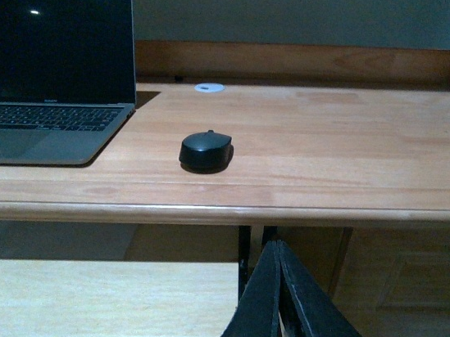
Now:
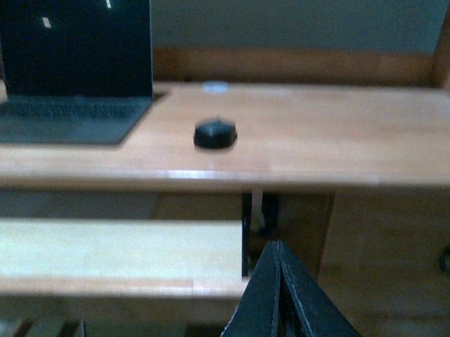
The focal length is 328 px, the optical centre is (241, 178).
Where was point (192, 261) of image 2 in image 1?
[174, 321]
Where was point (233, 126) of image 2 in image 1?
[228, 141]
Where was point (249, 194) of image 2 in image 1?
[247, 226]
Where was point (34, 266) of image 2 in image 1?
out of view
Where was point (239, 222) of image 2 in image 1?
[235, 264]
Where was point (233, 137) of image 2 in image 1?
[227, 155]
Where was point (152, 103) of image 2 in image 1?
[134, 109]
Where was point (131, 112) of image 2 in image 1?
[108, 122]
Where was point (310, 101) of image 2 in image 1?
[316, 105]
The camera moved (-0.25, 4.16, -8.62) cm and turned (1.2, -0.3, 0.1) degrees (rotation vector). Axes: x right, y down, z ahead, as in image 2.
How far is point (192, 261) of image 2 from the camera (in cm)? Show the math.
Same point in image 1: (174, 321)
Lens distortion: small
Without the rotation = (174, 321) rotated by (-1.2, 0.3, -0.1) degrees = (175, 329)
Parallax in y = 329 - 261 = 68 px
Pixels from centre = 329 - 178 = 151 px
Depth = (focal length * move down - pixels from centre * move ahead) / parallax = (328 * 4.16 - 151 * (-8.62)) / 68 = (1364.48 - (-1301.62)) / 68 = 2666.1 / 68 = 39.2 cm
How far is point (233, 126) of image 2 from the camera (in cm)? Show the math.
Same point in image 1: (228, 141)
Lens distortion: small
Without the rotation = (228, 141) rotated by (-1.2, 0.3, -0.1) degrees = (230, 148)
Parallax in y = 148 - 126 = 22 px
Pixels from centre = 148 - 178 = -30 px
Depth = (focal length * move down - pixels from centre * move ahead) / parallax = (328 * 4.16 - (-30) * (-8.62)) / 22 = (1364.48 - 258.6) / 22 = 1105.88 / 22 = 50.3 cm
